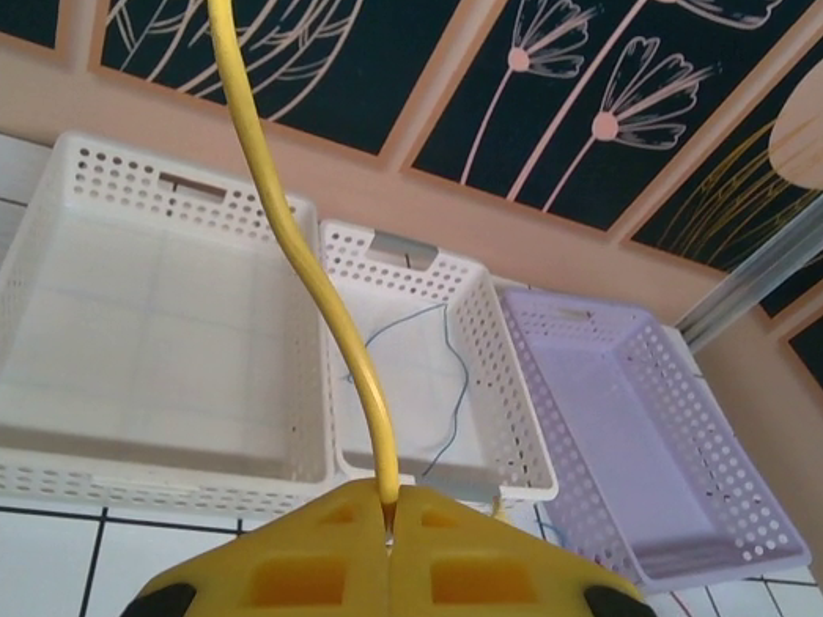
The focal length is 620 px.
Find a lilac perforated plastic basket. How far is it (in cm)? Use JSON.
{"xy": [664, 501], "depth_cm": 70.7}
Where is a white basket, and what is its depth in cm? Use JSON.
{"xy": [143, 359], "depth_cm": 54.1}
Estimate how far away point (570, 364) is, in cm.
80.4
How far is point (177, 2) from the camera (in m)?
0.58
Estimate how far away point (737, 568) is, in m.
0.60
